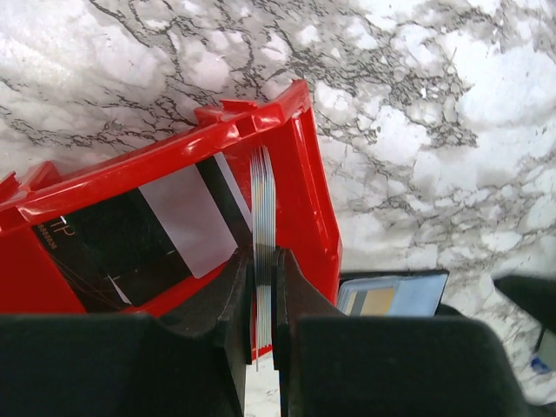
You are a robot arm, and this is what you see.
Estimate the extra distance from the camera to the point at (434,148) compared with the point at (62,115). Use millimeters. Return JSON.
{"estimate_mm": 121}
Would you say the point at (361,205) or the point at (73,18) is farther from the camera? Return JSON.
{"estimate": "point at (361,205)"}
What is the distance between the camera and the point at (36,262)? Use millimeters. Return JSON.
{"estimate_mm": 187}
Camera-wise, the point at (529,268) or the point at (409,229), which is closer? Return JSON.
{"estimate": "point at (409,229)"}
Calculate the distance from the point at (529,268) to the point at (73,18). Use millimeters. Return JSON.
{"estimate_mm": 533}
